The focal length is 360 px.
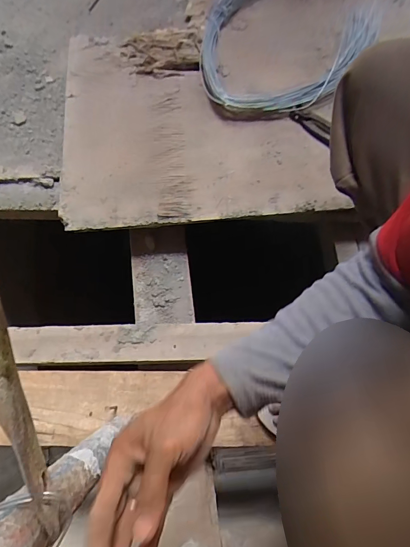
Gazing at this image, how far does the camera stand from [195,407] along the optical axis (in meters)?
0.307

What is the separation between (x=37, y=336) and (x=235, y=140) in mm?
526

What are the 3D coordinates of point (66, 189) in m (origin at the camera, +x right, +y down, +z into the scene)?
(-0.262, -0.158, 0.681)

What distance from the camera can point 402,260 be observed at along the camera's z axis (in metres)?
0.349

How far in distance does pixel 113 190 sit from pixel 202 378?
18.28 inches

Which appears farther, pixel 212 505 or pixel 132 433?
pixel 212 505

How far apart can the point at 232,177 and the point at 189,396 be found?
0.495 meters

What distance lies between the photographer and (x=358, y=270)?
1.254ft

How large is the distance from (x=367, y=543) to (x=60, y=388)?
18.78 inches

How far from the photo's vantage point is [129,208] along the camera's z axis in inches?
26.39

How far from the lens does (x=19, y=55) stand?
0.816 metres

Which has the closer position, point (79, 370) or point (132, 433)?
point (132, 433)

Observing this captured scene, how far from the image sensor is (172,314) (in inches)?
26.95

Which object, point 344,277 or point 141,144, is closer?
point 344,277

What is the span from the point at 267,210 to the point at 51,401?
1.629 feet

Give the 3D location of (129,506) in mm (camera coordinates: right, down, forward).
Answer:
(-64, 195, 297)

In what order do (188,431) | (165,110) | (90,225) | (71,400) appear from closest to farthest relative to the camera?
1. (188,431)
2. (71,400)
3. (90,225)
4. (165,110)

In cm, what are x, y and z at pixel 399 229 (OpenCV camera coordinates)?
(18.0, -4.0, 34.8)

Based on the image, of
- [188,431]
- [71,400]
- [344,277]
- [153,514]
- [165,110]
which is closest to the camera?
[153,514]

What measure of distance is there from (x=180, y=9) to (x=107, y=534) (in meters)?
1.031

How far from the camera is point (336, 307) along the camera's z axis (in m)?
0.367

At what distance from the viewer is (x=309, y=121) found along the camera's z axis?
757 millimetres

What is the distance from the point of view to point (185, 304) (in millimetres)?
693
